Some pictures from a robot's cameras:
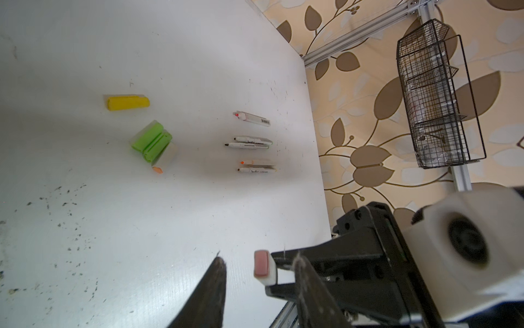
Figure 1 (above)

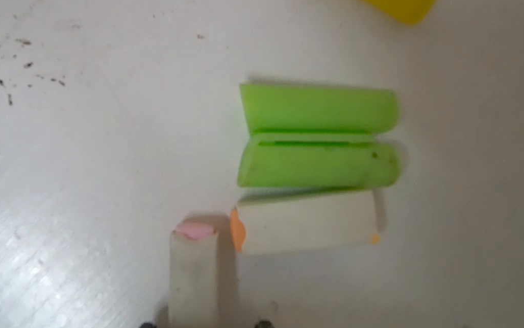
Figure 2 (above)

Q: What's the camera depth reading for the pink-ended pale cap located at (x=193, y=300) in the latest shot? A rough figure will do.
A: 95 millimeters
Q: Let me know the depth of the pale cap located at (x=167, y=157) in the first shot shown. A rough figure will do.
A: 233 millimeters
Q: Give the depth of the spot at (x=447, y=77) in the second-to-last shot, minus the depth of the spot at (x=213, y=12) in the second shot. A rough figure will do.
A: 453 millimeters
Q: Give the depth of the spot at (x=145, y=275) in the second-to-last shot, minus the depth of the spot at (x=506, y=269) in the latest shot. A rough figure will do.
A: 85 millimeters
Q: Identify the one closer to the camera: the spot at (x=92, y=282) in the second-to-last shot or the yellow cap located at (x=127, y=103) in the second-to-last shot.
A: the spot at (x=92, y=282) in the second-to-last shot
